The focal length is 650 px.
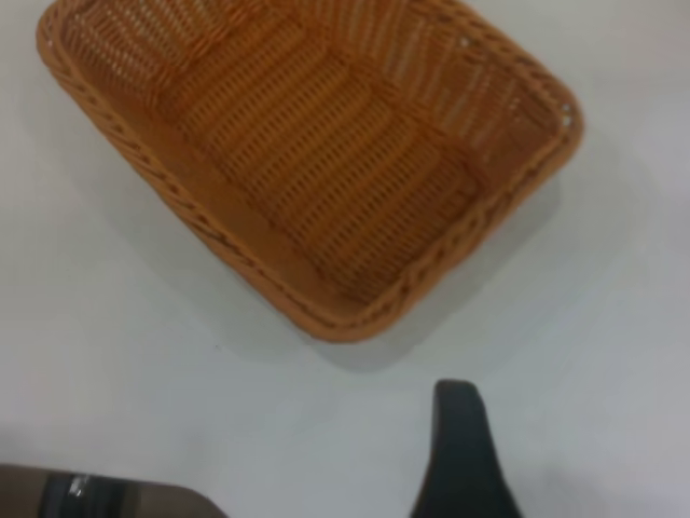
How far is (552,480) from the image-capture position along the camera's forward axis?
38.4cm

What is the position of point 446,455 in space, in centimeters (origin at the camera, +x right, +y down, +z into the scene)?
(1.6, 2.8, 9.8)

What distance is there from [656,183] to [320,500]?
295 millimetres

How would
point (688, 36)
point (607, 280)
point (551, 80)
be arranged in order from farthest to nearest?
point (688, 36) → point (607, 280) → point (551, 80)

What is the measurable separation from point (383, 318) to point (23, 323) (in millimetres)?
256

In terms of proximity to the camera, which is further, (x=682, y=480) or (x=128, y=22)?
(x=128, y=22)

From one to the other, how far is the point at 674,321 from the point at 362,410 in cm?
19.9

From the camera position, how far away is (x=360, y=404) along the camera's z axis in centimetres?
40.4

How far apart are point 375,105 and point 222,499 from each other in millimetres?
278

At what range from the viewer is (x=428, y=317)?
418 millimetres

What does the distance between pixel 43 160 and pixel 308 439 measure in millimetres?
273

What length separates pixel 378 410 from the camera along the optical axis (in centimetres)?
40.2

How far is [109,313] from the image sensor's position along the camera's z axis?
0.433m

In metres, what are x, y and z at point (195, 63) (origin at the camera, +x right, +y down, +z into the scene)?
(-0.104, -0.145, 0.475)

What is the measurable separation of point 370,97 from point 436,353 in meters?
0.185

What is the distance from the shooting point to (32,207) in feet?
1.508

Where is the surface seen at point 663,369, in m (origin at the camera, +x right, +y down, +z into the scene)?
(0.195, 0.064, 0.399)

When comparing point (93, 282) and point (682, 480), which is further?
point (93, 282)

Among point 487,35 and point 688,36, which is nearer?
point 487,35

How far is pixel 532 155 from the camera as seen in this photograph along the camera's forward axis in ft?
1.147

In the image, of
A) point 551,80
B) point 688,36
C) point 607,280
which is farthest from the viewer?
point 688,36

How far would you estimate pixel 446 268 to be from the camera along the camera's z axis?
0.333 metres

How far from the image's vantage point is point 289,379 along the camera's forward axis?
41.2 centimetres
